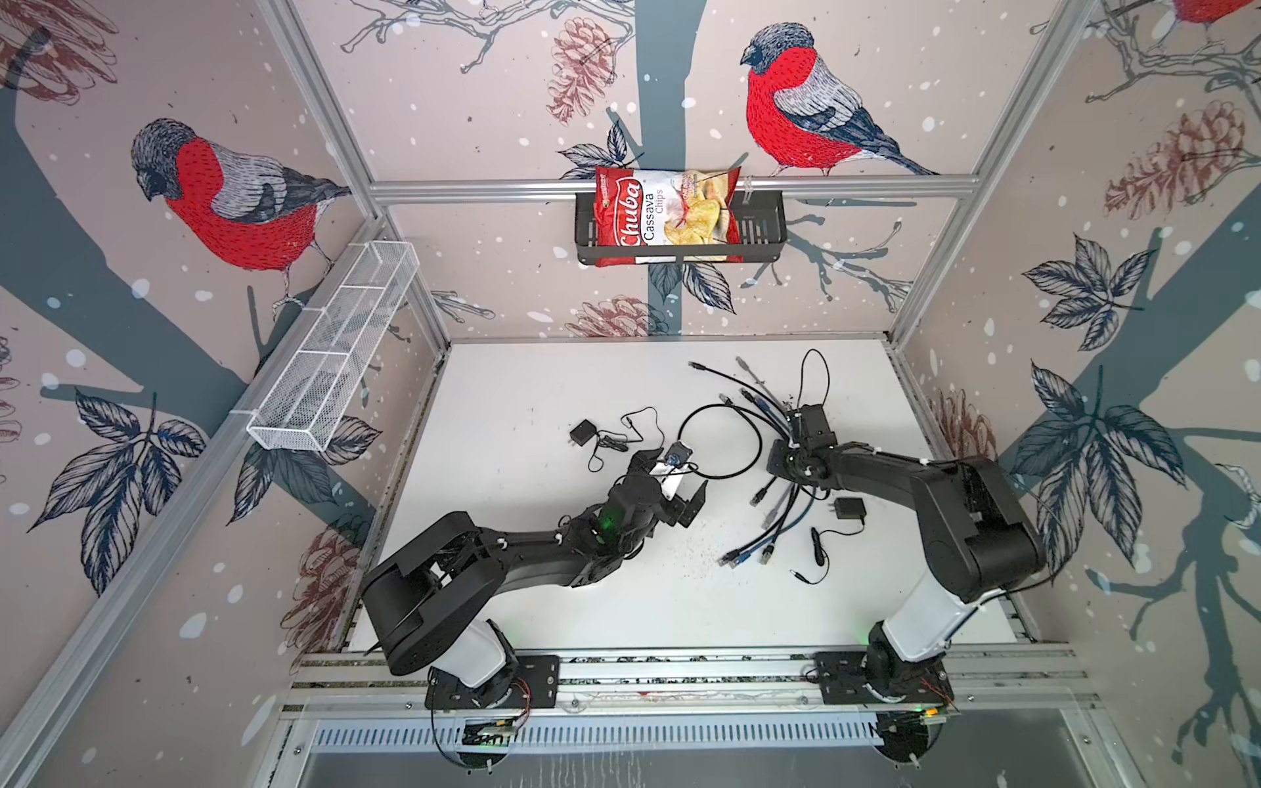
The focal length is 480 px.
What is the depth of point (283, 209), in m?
0.770
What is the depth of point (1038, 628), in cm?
83.6
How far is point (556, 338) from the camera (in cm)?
128.4
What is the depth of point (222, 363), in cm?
64.9
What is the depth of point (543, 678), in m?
0.741
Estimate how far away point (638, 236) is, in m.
0.910
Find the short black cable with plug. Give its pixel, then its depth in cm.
(820, 555), 86.5 cm
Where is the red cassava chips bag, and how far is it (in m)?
(634, 206), 0.909 m
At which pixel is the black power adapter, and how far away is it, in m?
(582, 432), 1.040 m
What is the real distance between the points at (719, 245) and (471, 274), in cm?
60.1
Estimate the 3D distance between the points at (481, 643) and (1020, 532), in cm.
61.3
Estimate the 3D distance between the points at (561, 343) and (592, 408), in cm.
26.5
